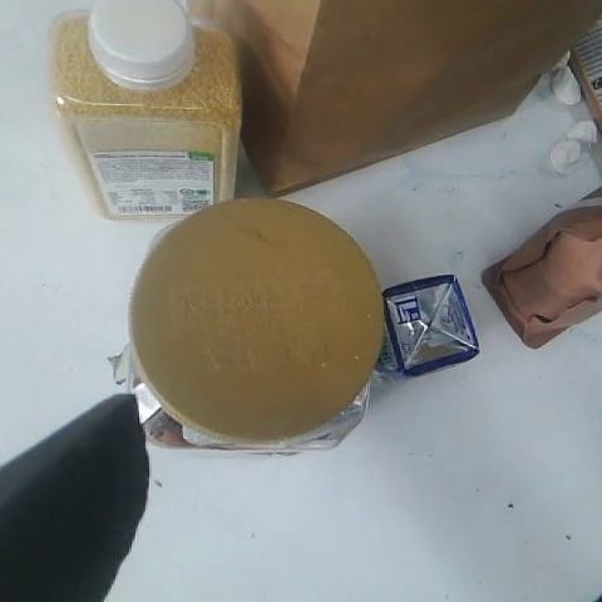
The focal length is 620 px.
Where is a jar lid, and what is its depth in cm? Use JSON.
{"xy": [257, 316], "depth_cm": 22.3}
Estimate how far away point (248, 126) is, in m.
0.37
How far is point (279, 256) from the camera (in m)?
0.23
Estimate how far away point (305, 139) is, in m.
0.34
